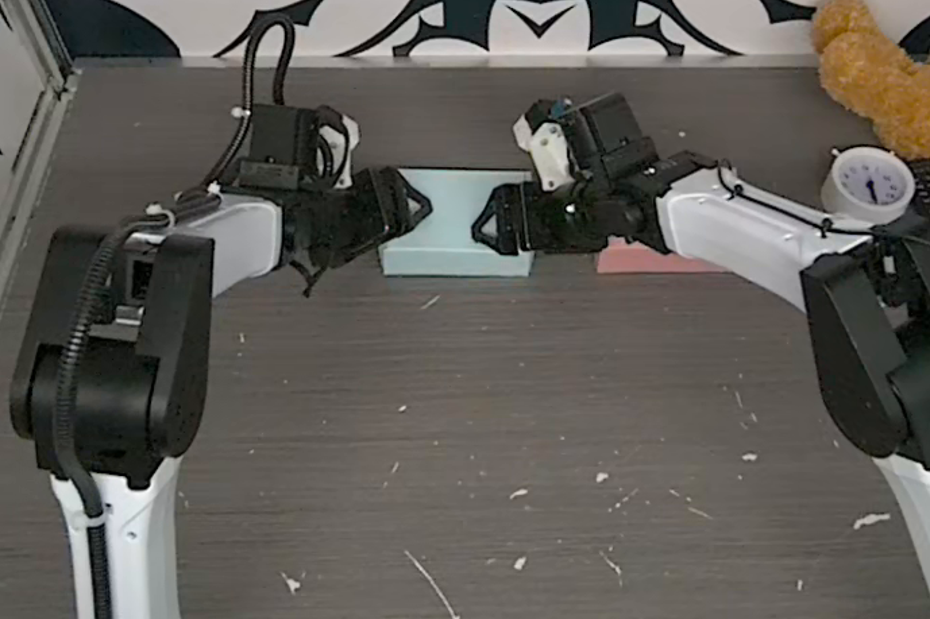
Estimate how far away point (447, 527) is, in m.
0.888
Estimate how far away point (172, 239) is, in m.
0.598
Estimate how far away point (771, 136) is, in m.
1.182
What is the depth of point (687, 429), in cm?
94.3
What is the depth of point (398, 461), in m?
0.923
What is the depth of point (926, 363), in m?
0.621
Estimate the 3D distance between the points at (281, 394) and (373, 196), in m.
0.208
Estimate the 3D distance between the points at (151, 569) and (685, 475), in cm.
48.1
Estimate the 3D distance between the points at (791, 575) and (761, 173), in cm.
41.8
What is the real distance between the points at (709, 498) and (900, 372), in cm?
34.4
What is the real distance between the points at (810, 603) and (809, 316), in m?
0.355
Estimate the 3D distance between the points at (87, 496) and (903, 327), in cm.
50.5
